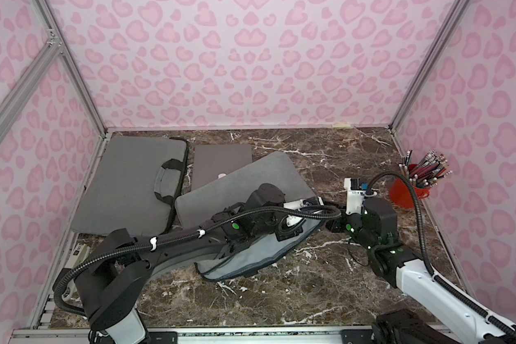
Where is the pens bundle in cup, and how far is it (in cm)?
(423, 172), 92.2 cm
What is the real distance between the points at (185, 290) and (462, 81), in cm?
101.8
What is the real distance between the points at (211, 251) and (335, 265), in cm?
49.6
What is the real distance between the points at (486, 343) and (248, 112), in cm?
95.7
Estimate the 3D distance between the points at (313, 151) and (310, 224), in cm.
39.0
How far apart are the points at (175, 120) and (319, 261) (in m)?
0.75
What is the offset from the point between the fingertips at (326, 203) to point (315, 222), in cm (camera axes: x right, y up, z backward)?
-3.8, -5.0, 2.4
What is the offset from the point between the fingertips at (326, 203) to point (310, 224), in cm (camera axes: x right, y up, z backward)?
-5.1, -5.6, 2.0
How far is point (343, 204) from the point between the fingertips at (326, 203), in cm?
8.1
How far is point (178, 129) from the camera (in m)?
1.25
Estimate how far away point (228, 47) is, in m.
1.02
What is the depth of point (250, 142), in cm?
119.0
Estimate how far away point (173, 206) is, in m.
0.99
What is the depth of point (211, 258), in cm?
56.9
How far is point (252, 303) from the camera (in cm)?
82.3
